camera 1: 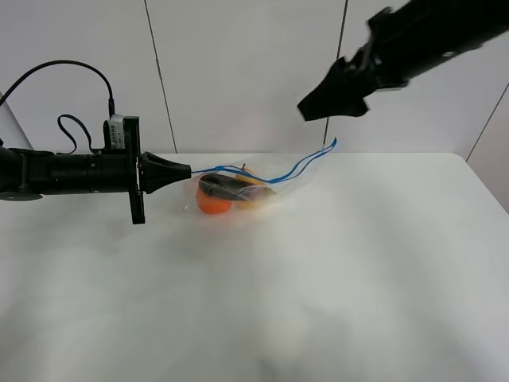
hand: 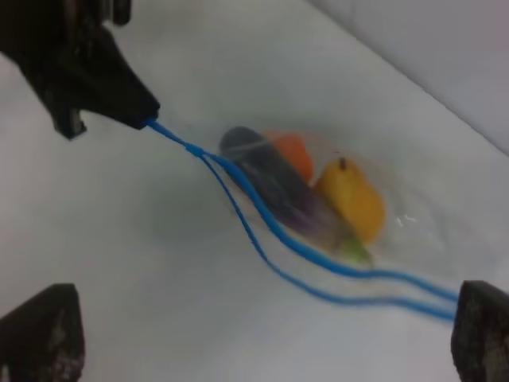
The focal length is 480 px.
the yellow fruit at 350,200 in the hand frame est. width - 4.2 cm
